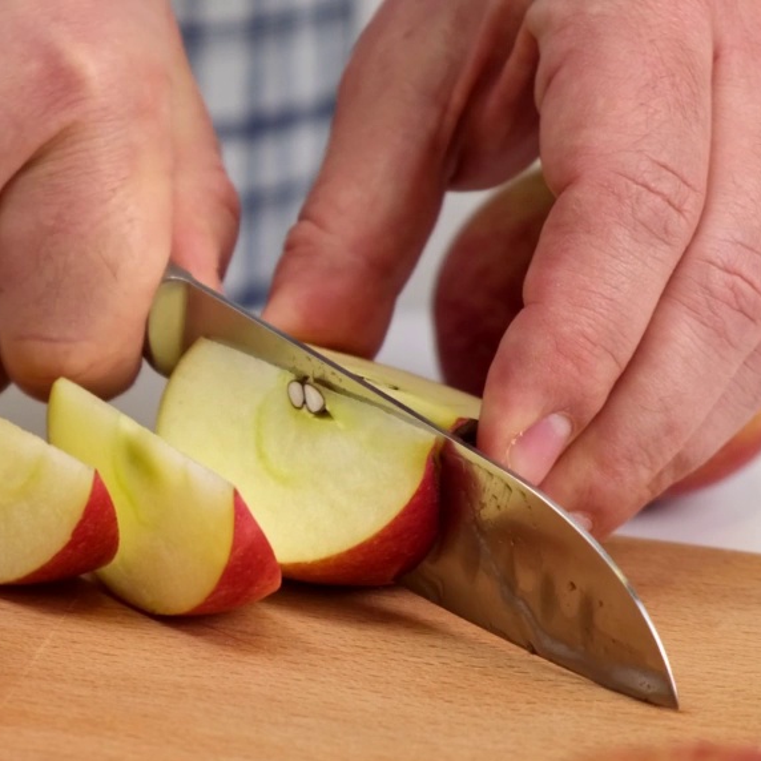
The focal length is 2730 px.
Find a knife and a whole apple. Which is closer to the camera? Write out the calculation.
Knife: pixel (482, 522), depth ≈ 47.9 cm
Whole apple: pixel (496, 302), depth ≈ 58.1 cm
Compare the depths: 47.9 < 58.1
Closer: knife
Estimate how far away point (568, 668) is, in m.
0.46
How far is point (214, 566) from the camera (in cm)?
46.7
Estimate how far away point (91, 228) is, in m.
0.53
